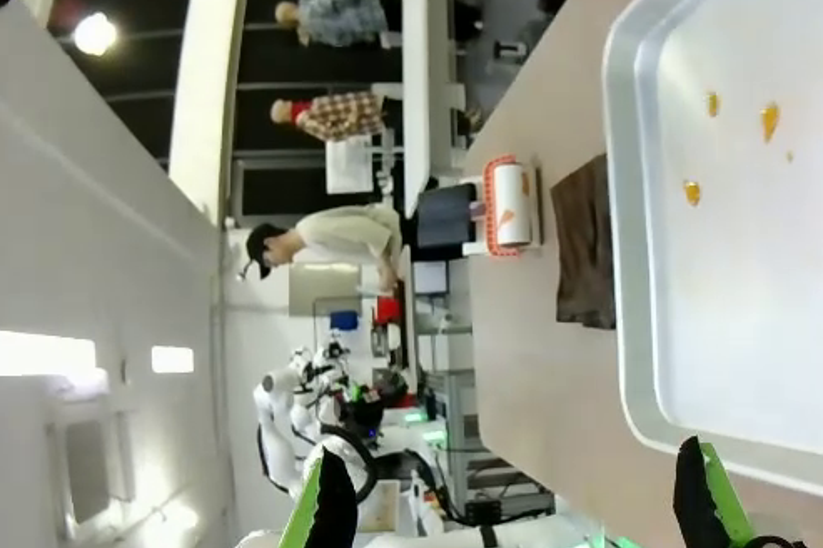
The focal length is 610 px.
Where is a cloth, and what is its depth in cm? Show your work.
Location: (583, 294)
Edges: (579, 167), (586, 327)
Span in the image = sqrt((586 - 579)^2 + (327 - 167)^2) = 160 px
Actual span ≈ 16.8 cm
Depth = focal length * actual span / span in the image = 610 * 16.8 / 160 = 64.0 cm
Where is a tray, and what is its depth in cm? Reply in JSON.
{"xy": [765, 293], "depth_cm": 35.7}
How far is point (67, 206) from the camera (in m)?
2.548
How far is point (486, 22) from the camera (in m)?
3.347
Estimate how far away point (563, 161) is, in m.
0.712
